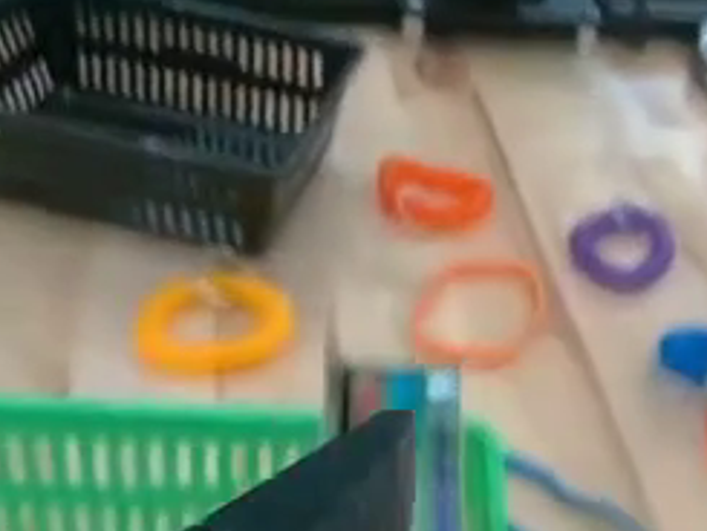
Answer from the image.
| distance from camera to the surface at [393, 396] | 7.7 inches |
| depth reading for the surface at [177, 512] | 10.6 inches |
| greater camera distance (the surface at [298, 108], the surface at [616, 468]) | the surface at [298, 108] |
